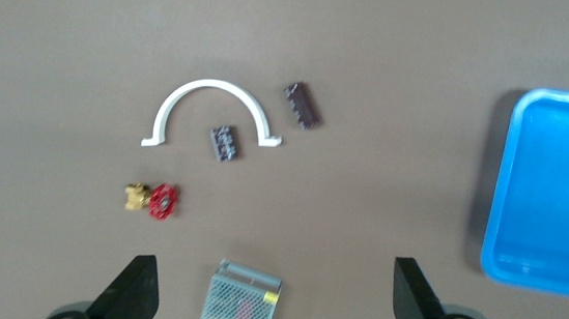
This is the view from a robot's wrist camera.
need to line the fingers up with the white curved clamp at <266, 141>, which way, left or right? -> Left
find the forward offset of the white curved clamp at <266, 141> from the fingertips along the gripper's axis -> ~0.393 m
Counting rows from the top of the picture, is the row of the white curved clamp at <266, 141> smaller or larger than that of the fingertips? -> Smaller
